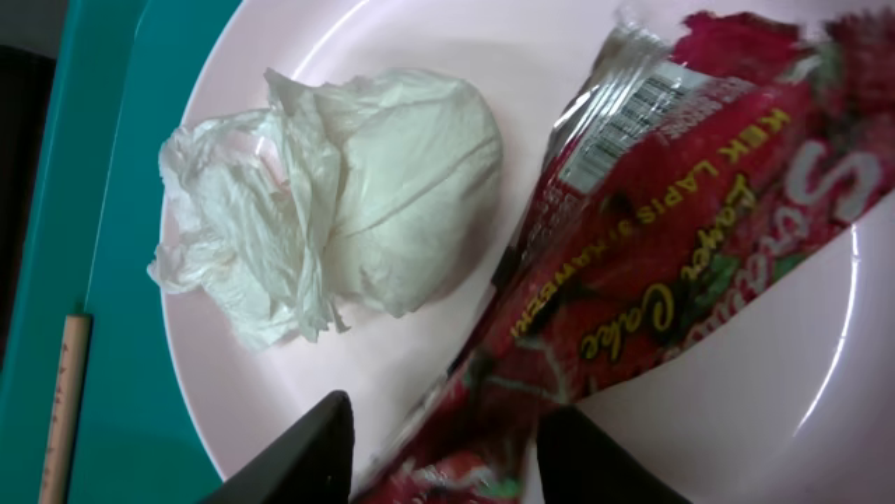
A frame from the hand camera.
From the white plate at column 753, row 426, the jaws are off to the left as seen in the photo.
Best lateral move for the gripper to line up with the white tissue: left.
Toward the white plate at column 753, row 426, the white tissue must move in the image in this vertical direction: down.
